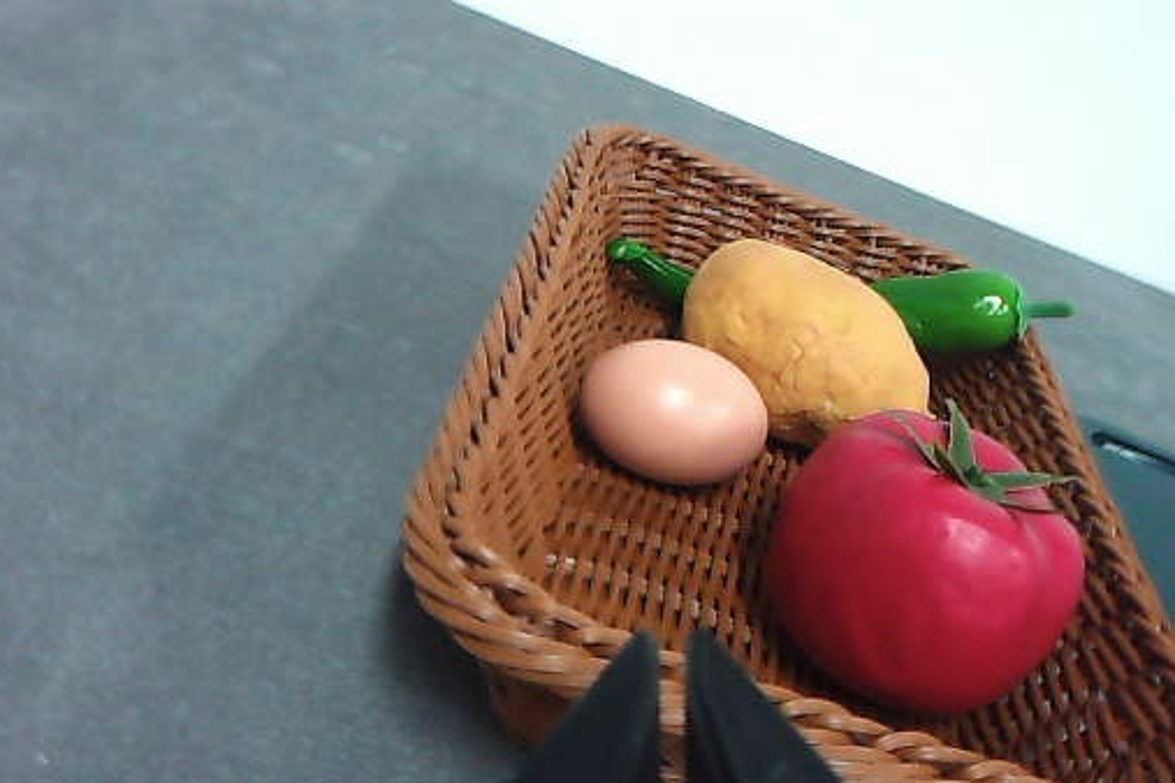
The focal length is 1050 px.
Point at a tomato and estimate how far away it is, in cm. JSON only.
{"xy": [921, 559], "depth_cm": 24.8}
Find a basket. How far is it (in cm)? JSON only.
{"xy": [545, 552], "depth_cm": 28.8}
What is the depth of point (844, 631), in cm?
26.1
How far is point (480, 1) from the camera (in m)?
0.686
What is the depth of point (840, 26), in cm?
69.4
